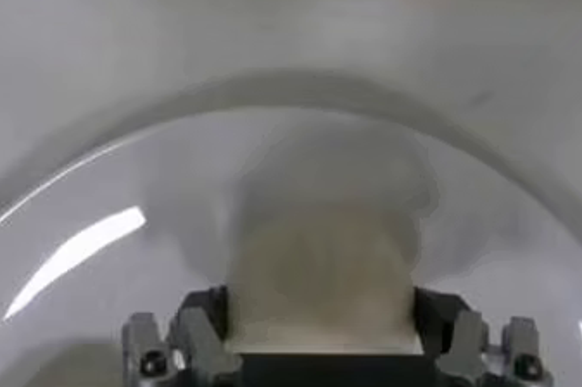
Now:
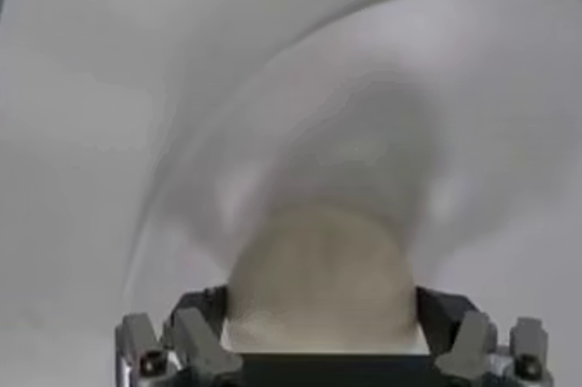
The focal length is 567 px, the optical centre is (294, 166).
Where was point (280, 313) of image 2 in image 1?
moved
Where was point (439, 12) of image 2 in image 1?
[176, 139]
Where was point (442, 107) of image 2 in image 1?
[205, 236]
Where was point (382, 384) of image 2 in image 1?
on the gripper
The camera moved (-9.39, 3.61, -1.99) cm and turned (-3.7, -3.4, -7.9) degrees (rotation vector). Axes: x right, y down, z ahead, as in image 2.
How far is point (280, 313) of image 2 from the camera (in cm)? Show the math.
Match in image 1: it moved, so can't triangulate
Depth: about 22.6 cm
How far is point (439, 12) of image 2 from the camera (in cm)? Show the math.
Match in image 1: (176, 139)
Lens distortion: small
With the camera's turn undone = (176, 139) rotated by (3.7, 3.4, 7.9) degrees = (217, 89)
Parallax in x = 217 - 439 = -222 px
Pixels from centre = 217 - 294 = -77 px
Depth = (focal length * move right - pixels from centre * move ahead) / parallax = (567 * (-9.39) - (-77) * (-1.99)) / (-222) = (-5324.13 - 153.23) / (-222) = -5477.36 / (-222) = 24.7 cm
